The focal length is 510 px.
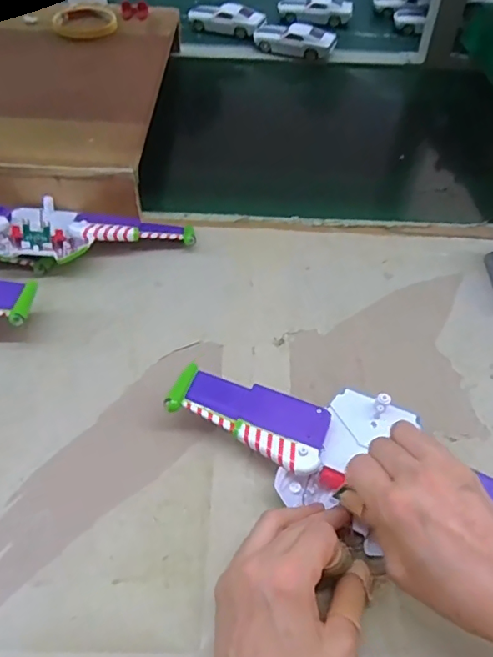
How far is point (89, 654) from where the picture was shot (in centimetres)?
30.6

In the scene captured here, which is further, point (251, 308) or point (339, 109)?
point (339, 109)

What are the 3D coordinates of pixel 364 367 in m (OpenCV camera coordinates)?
(0.104, 0.034, 0.451)

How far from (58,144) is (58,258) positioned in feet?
0.453

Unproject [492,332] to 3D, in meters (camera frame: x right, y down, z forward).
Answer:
(0.230, 0.004, 0.478)

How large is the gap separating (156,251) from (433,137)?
695 millimetres

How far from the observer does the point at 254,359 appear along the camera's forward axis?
17.66 inches

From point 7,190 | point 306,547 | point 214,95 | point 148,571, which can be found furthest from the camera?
point 214,95

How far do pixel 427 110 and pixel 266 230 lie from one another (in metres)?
0.588

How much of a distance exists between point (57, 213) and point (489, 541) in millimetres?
494

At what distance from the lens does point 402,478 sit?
28.7 cm

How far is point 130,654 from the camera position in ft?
1.008

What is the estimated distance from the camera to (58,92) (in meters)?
0.613

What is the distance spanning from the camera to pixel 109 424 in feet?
1.331

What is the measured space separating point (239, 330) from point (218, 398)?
99 mm

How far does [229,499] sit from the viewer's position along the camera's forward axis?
0.368 metres

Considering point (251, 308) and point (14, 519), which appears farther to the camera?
point (251, 308)

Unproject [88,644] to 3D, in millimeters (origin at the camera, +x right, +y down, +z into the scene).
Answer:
(-96, 191, 309)

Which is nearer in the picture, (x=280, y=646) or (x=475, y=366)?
(x=280, y=646)

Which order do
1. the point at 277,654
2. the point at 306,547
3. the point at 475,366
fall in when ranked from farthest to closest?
the point at 475,366 > the point at 306,547 > the point at 277,654

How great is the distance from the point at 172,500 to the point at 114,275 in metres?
0.232

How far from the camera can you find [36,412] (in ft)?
1.347

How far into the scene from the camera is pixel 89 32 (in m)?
0.741
